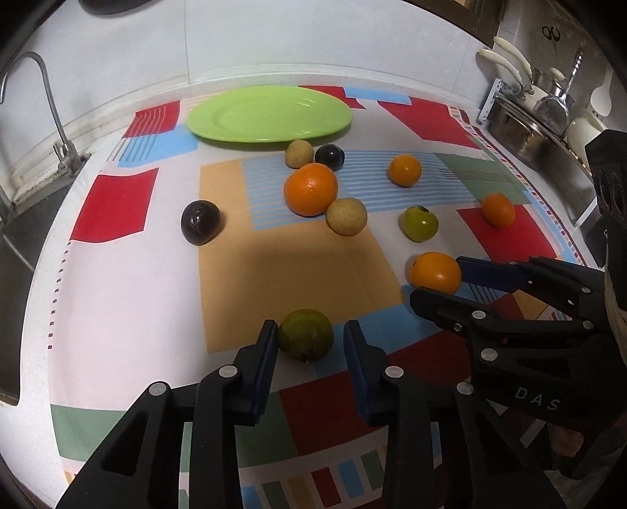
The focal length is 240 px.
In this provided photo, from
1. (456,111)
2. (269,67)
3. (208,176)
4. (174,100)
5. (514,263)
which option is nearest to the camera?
(514,263)

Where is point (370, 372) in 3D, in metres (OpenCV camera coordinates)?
(0.021, 0.039, 0.079)

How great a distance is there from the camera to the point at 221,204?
17.9 centimetres

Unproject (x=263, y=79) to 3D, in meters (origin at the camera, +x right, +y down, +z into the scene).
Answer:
(-0.080, -0.315, 0.312)

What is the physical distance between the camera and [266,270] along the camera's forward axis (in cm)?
15.0

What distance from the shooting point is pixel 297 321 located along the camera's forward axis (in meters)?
0.111

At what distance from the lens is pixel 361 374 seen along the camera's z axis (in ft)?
0.261

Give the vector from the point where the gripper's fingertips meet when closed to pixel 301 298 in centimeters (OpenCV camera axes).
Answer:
(-0.5, -1.5, 1.1)

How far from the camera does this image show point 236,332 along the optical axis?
4.97 inches

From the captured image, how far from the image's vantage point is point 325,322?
0.113 meters

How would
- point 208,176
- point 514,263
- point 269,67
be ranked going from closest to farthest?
point 514,263
point 208,176
point 269,67

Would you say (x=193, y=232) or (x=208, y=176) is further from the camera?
(x=208, y=176)

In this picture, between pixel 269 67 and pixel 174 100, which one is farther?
pixel 269 67

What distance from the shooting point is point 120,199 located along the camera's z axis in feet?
0.567

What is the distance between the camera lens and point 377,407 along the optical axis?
66mm

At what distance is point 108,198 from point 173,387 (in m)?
0.195

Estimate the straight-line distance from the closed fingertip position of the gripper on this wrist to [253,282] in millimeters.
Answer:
45

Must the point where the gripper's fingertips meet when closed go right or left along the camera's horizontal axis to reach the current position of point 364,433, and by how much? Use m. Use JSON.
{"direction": "right", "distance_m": 0.028}

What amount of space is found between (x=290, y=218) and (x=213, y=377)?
0.129 m

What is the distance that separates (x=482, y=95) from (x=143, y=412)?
819 mm

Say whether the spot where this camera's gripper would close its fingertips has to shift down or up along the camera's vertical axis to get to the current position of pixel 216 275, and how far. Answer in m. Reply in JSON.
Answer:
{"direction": "up", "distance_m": 0.029}

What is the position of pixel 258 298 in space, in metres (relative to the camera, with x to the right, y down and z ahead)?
(-0.031, 0.019, 0.139)

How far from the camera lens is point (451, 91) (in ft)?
1.314

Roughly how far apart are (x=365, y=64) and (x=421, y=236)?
15.83 inches

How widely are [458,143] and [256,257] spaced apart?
39.9 centimetres

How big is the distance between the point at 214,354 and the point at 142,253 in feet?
0.316

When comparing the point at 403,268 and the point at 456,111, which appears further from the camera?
the point at 456,111
